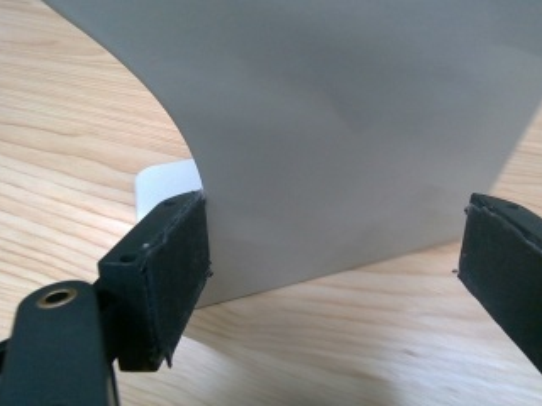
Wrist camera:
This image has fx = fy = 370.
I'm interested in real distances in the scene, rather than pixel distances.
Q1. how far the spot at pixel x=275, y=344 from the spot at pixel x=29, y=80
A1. roughly 241 millimeters

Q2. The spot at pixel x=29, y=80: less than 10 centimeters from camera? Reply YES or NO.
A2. NO

